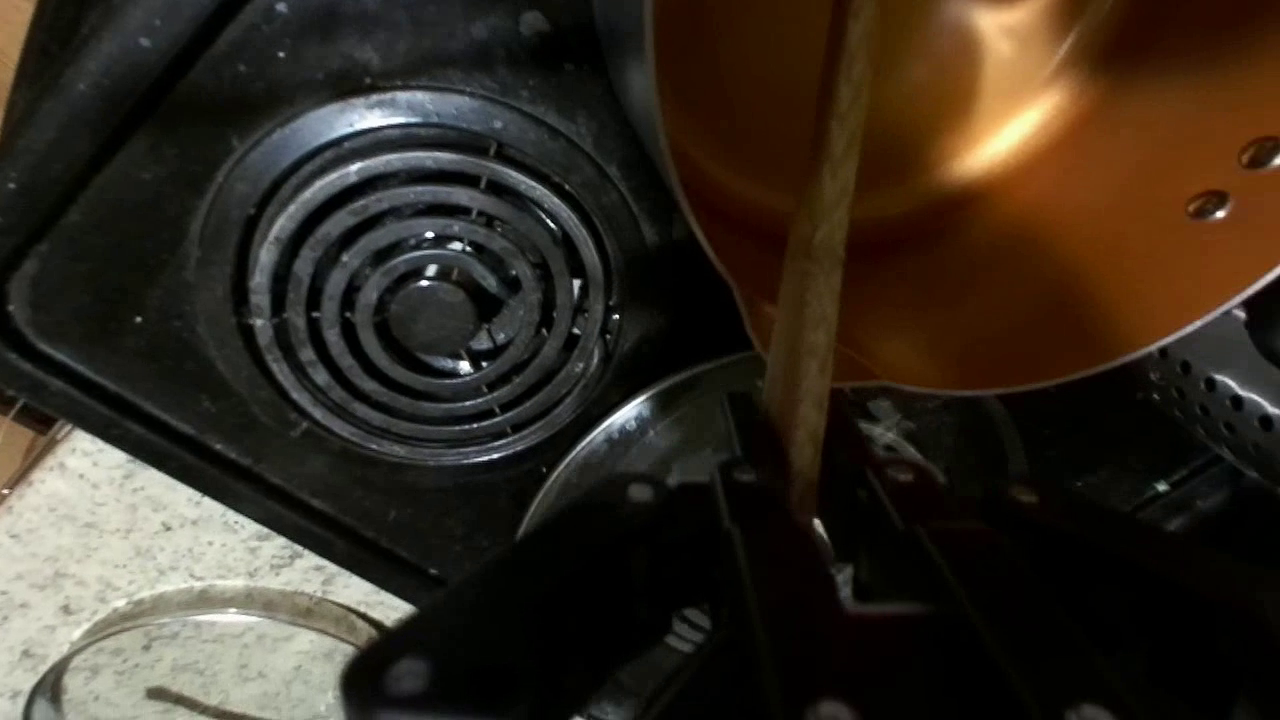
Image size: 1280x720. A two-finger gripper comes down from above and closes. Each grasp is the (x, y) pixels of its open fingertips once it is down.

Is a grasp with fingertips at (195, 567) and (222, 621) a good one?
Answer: Yes

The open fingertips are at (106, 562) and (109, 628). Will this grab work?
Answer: No

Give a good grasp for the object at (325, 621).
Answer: [[173, 568], [184, 628]]

